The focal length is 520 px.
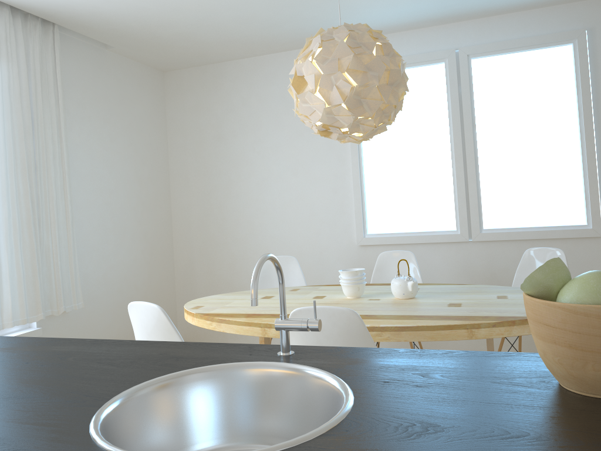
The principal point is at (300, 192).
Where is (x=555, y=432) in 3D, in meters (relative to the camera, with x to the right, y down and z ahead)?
(0.32, 0.30, 0.65)

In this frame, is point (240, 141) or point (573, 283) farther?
point (240, 141)

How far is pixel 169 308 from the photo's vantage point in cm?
505

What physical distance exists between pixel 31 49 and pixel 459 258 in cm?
359

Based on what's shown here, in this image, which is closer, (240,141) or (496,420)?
(496,420)

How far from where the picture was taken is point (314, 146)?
4.69m

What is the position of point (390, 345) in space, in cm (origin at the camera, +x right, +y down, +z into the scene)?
(77, 131, 445)

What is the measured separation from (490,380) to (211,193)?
4364 millimetres

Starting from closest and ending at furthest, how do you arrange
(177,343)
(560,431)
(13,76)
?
(560,431), (177,343), (13,76)

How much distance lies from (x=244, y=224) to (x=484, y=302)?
275 cm

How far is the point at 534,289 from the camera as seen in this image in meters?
0.81

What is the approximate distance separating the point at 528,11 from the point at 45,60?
3.69m

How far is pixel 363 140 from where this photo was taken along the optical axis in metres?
2.82

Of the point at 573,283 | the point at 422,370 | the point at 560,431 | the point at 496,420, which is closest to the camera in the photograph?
the point at 560,431

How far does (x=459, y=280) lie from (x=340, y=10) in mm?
2344

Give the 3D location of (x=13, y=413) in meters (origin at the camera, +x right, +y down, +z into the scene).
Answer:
(-0.46, 0.35, 0.83)

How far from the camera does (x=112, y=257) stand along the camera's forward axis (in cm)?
433

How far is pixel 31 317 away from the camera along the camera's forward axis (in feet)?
11.1

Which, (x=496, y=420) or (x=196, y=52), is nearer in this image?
(x=496, y=420)

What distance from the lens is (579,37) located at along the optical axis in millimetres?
3947

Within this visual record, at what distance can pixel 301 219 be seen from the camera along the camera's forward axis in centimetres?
473

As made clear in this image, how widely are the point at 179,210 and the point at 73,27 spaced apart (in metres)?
1.96

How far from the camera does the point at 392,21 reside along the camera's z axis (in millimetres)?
4174
